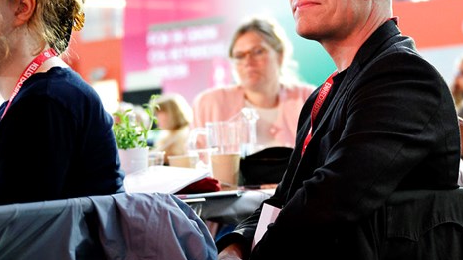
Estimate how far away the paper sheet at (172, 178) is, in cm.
234.4
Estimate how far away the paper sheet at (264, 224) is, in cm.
180.6
